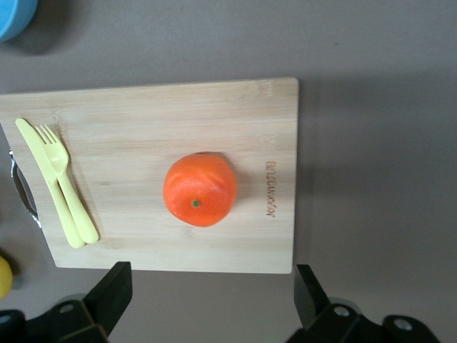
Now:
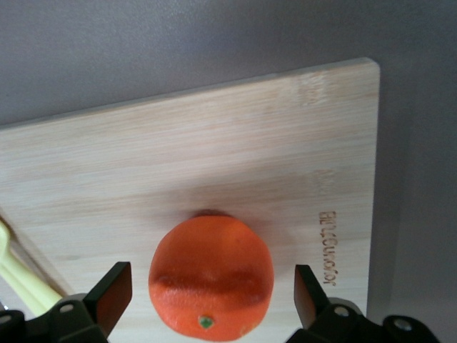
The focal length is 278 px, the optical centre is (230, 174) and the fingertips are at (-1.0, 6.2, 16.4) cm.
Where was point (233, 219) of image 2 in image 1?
[216, 156]
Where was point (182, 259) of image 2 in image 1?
[186, 170]
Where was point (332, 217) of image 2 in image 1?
[273, 165]
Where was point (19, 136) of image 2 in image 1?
[99, 94]
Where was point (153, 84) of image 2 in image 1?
[182, 75]
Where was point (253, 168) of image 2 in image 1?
[231, 129]
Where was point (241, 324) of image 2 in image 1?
[216, 209]
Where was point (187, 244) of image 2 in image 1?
[189, 162]
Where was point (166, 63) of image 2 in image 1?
[192, 66]
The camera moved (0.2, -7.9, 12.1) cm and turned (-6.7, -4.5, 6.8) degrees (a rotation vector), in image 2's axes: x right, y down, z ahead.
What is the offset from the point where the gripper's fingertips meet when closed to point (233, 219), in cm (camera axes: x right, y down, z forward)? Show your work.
In image 1: (216, 156)
Lens distortion: small
With the camera's turn undone = (216, 156) rotated by (6.7, 4.5, -6.8) degrees = (234, 124)
Disparity in y = 124 - 219 = -95 px
Pixels from centre = 124 - 174 = -50 px
Depth = (focal length · move down - pixels from centre · move ahead) / disparity = (278 · (-7.9) - (-50) · 12.1) / (-95) = (-2196.2 - (-605)) / (-95) = -1591.2 / (-95) = 16.7 cm
Right of the camera = (x - centre x) · depth / focal length = (233 - 230) · 16.7 / 278 = 0.2 cm
Down from the camera = (y - centre y) · depth / focal length = (219 - 174) · 16.7 / 278 = 2.7 cm
Offset = (right, down, depth) - fingertips = (0.2, 2.7, 16.7) - (-1.0, 6.2, 16.4) = (1.2, -3.5, 0.3) cm
Between the fingers? no
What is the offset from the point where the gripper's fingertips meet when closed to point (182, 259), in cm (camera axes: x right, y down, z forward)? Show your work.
In image 1: (186, 170)
Lens distortion: small
With the camera's turn undone = (186, 170) rotated by (6.7, 4.5, -6.8) degrees = (206, 141)
Disparity in y = 141 - 259 = -118 px
Pixels from centre = 141 - 174 = -33 px
Depth = (focal length · move down - pixels from centre · move ahead) / disparity = (278 · (-7.9) - (-33) · 12.1) / (-118) = (-2196.2 - (-399.3)) / (-118) = -1796.9 / (-118) = 15.2 cm
Right of the camera = (x - centre x) · depth / focal length = (182 - 230) · 15.2 / 278 = -2.6 cm
Down from the camera = (y - centre y) · depth / focal length = (259 - 174) · 15.2 / 278 = 4.6 cm
Offset = (right, down, depth) - fingertips = (-2.6, 4.6, 15.2) - (-1.0, 6.2, 16.4) = (-1.6, -1.6, -1.2) cm
Between the fingers? maybe
